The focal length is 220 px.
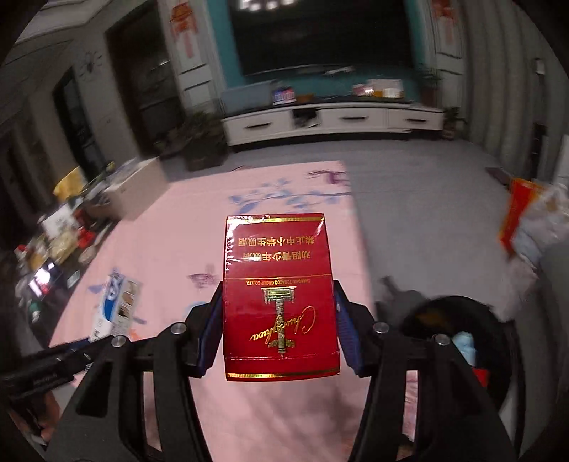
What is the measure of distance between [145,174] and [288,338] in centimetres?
66.8

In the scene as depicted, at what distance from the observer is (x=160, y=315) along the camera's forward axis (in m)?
0.30

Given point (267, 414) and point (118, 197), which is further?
point (118, 197)

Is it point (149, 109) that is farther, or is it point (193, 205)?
point (149, 109)

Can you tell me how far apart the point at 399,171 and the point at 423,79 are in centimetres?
123.7

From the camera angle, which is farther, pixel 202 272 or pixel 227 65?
pixel 227 65

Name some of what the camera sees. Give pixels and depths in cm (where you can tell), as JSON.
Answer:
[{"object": "blue-white box", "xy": [116, 302]}, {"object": "black bin", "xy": [459, 341]}, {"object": "white cabinet", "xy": [334, 119], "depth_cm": 165.2}, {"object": "pink rug", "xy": [171, 227], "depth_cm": 47.7}, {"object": "red cigarette pack", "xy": [279, 295], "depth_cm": 10.2}]

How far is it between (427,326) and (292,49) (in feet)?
7.00

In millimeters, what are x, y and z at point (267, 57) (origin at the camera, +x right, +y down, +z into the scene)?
(-133, -1570, 1517)

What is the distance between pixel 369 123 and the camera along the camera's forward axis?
1.62 meters

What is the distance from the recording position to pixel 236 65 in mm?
1617

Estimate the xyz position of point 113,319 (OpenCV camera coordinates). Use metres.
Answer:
(-0.166, 0.087, 0.156)

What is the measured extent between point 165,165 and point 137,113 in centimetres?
100.4

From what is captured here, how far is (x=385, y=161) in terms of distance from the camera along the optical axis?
1.41 m

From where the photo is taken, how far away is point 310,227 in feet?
0.39

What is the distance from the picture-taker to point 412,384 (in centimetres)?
18.6

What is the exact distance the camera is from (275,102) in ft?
5.50

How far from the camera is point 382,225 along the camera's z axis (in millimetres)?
946
